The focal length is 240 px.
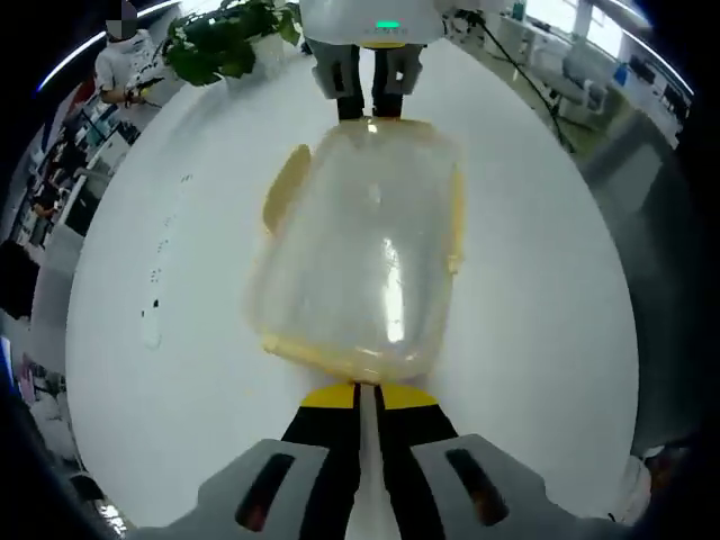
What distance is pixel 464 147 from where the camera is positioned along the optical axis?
24.1 cm

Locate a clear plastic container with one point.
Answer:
(360, 248)

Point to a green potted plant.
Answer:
(225, 39)

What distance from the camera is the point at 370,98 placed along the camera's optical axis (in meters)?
0.294

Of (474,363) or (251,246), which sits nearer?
(474,363)

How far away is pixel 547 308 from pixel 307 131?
0.345 meters

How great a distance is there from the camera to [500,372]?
154 mm

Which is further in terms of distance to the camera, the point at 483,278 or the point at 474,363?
the point at 483,278

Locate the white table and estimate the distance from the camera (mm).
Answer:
[540,338], 160 mm

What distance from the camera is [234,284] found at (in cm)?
19.9

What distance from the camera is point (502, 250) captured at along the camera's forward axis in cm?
19.2

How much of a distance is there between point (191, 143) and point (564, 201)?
2.028 feet

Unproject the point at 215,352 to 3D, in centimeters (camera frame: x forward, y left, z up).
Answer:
(17.4, 13.7, -7.4)

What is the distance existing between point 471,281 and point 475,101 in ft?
1.013

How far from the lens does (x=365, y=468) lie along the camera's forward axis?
132 millimetres

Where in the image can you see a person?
(124,62)

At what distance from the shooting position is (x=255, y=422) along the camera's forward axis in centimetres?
15.0

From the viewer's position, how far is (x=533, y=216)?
202 millimetres

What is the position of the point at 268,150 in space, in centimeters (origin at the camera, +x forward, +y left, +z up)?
(26.8, 13.1, 15.9)

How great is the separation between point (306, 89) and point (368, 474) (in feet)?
1.755

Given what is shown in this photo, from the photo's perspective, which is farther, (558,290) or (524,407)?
(558,290)
